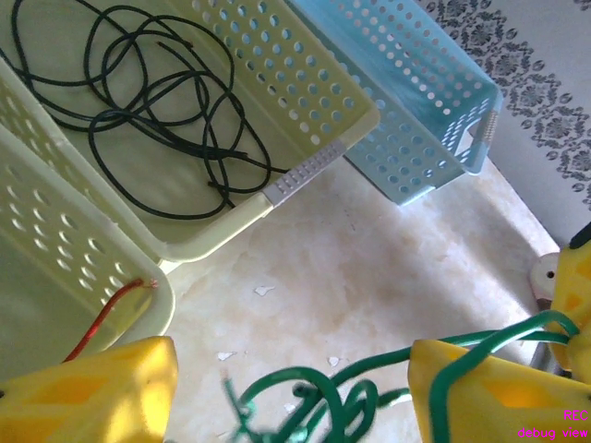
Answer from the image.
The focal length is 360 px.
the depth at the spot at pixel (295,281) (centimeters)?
Looking through the camera, the spot at pixel (295,281) is about 27.6 cm away.
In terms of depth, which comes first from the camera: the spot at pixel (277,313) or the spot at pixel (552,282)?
Out of the spot at pixel (277,313) and the spot at pixel (552,282), closest to the camera is the spot at pixel (277,313).
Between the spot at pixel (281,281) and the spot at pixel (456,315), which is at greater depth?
Between the spot at pixel (281,281) and the spot at pixel (456,315), the more distant from the lens is the spot at pixel (456,315).
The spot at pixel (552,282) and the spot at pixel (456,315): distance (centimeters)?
Straight-line distance, the spot at pixel (552,282) to the spot at pixel (456,315): 15.0 cm.
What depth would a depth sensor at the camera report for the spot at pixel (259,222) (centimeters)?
Looking through the camera, the spot at pixel (259,222) is about 28.3 cm away.
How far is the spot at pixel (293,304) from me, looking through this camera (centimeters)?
Seen from the camera, the spot at pixel (293,304) lies at a depth of 26.5 cm.
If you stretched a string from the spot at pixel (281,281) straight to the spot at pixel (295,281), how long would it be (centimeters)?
A string stretched from the spot at pixel (281,281) to the spot at pixel (295,281) would measure 1.3 cm.
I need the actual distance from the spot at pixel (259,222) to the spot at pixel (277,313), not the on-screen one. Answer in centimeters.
A straight line from the spot at pixel (259,222) to the spot at pixel (277,313) would be 7.1 cm long.
